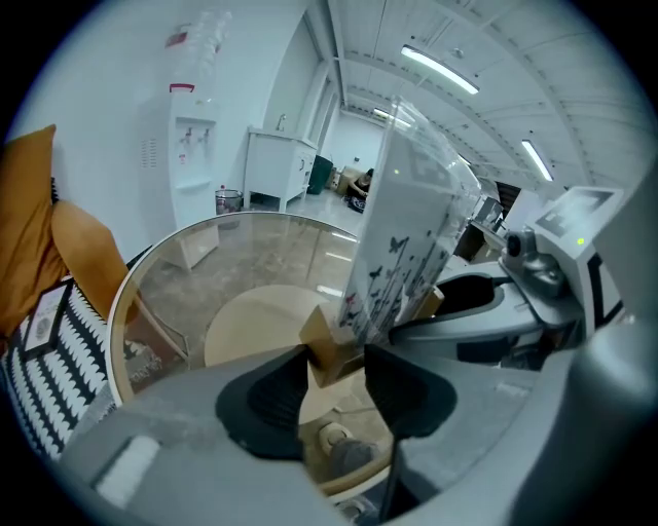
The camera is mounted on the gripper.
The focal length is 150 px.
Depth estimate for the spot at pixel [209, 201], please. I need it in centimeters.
Around 66 centimeters.
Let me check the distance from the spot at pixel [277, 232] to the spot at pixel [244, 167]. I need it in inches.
Close to 51 inches.
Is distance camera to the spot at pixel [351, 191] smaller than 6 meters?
yes
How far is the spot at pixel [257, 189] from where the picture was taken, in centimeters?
Approximately 135 centimeters.
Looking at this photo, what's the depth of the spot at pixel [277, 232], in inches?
19 inches, roughly.
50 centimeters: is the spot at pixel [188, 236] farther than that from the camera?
no
